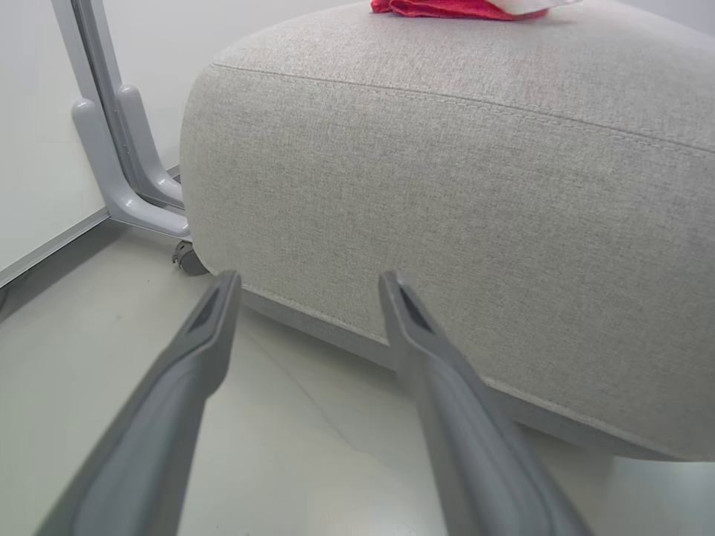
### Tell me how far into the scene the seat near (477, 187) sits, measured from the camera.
237 mm

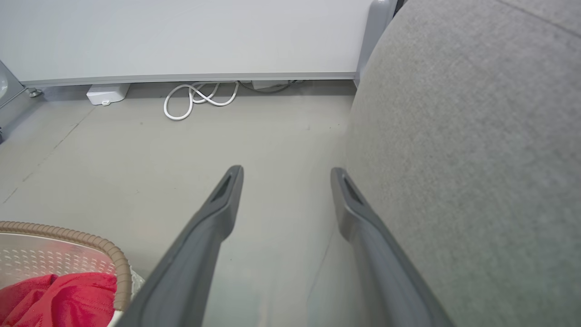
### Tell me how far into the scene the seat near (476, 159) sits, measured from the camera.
97 mm

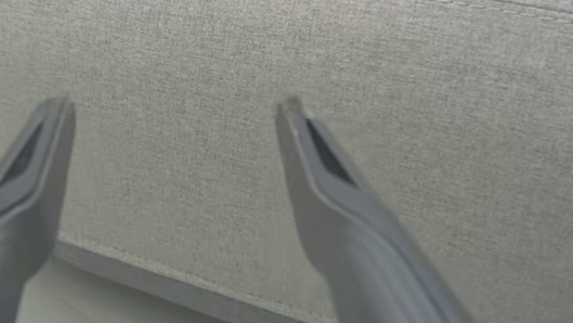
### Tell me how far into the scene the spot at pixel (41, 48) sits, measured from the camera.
279 mm

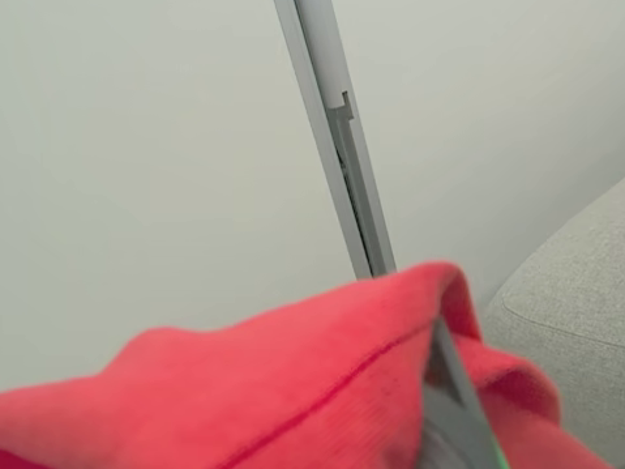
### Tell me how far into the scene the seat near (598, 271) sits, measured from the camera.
514 mm

